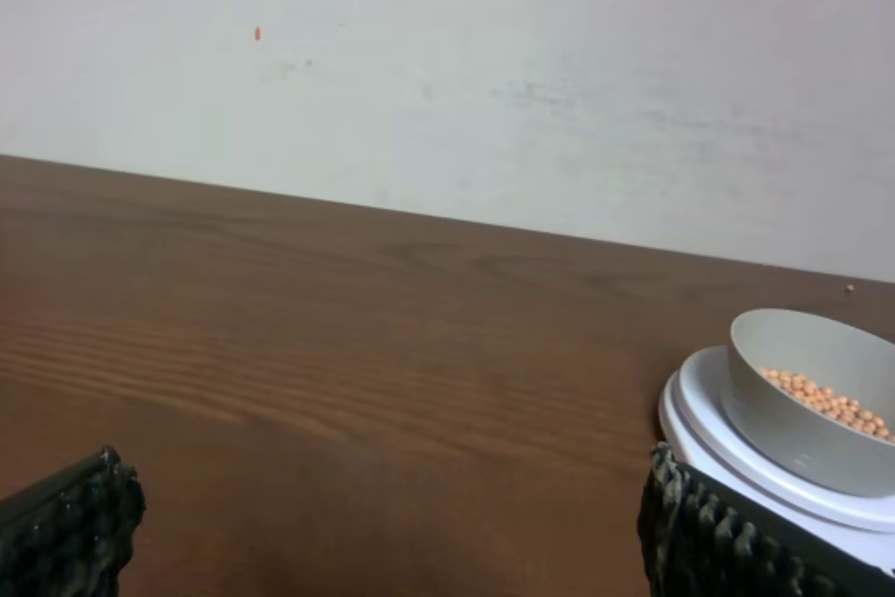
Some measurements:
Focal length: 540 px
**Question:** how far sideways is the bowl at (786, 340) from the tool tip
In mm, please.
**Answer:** right by 247 mm

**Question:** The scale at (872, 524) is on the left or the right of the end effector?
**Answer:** right

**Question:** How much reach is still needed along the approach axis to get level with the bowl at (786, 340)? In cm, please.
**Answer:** 22.1 cm

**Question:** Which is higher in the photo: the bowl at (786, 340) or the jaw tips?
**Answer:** the bowl at (786, 340)

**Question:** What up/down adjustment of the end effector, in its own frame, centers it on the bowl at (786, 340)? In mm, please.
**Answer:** down by 100 mm

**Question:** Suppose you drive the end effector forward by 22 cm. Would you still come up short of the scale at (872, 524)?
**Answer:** no

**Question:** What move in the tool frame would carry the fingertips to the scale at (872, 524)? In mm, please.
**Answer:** right by 242 mm / down by 150 mm / forward by 123 mm

